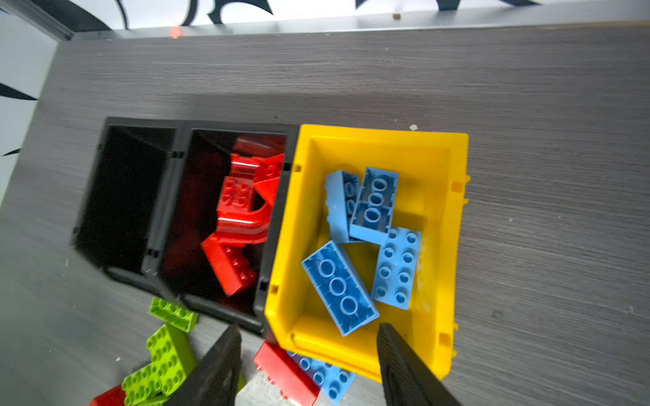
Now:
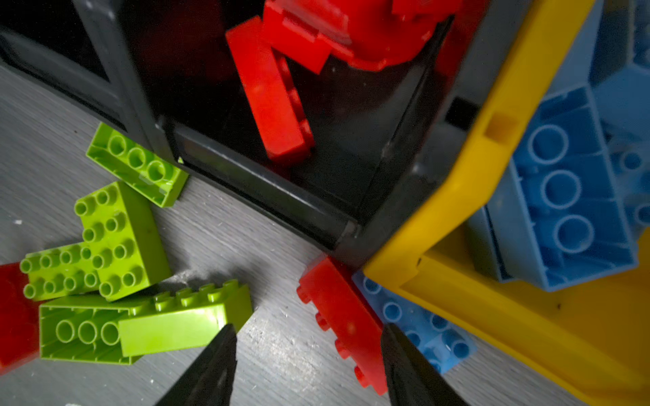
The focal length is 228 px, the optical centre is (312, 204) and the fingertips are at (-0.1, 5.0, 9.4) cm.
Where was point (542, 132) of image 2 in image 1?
[323, 263]
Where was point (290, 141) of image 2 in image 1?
[235, 286]
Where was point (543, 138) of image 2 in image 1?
[324, 265]
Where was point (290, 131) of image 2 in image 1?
[234, 281]
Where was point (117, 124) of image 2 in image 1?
[161, 297]
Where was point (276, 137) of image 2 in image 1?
[228, 286]
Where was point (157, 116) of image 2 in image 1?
[176, 294]
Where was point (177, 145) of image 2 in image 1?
[187, 303]
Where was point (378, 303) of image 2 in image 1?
[297, 360]
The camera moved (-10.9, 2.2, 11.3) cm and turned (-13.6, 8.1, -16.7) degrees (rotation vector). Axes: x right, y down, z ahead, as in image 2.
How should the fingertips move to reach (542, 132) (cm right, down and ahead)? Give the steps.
Same point in image 1: (323, 263)
Lens distortion: small
Without the rotation = (323, 263) rotated by (13.6, -8.1, 16.7) degrees = (282, 205)
Shift in x = 282 - 542 = -260 px
Pixels from centre = 282 - 312 = -30 px
Depth = (focal length * move right - pixels from centre * move ahead) / shift = (228 * (-10.9) - (-30) * 11.3) / (-260) = (-2485.2 - (-339)) / (-260) = -2146.2 / (-260) = 8.3 cm
Right of the camera = (x - centre x) * depth / focal length = (542 - 312) * 8.3 / 228 = 8.4 cm
Down from the camera = (y - centre y) * depth / focal length = (132 - 204) * 8.3 / 228 = -2.6 cm
From the fingertips = (right, down, depth) - fingertips = (8.4, -2.6, 8.3) - (-0.1, 5.0, 9.4) = (8.5, -7.6, -1.1) cm
Between the fingers? no
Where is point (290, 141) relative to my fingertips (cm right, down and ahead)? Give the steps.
Same point in image 1: (235, 286)
Lens distortion: small
Without the rotation = (235, 286) rotated by (13.6, -8.1, 16.7) degrees = (188, 202)
Shift in x = 188 - 290 = -102 px
Pixels from centre = 188 - 312 = -124 px
Depth = (focal length * move right - pixels from centre * move ahead) / shift = (228 * (-10.9) - (-124) * 11.3) / (-102) = (-2485.2 - (-1401.2)) / (-102) = -1084 / (-102) = 10.6 cm
Right of the camera ≈ -1.0 cm
Down from the camera ≈ -2.8 cm
From the fingertips = (right, down, depth) - fingertips = (-1.0, -2.8, 10.6) - (-0.1, 5.0, 9.4) = (-0.9, -7.8, 1.2) cm
Between the fingers? no
